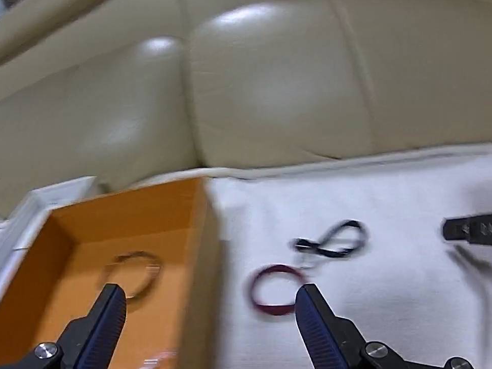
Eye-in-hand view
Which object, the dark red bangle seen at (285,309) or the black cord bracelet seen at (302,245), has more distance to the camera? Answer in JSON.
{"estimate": "black cord bracelet"}
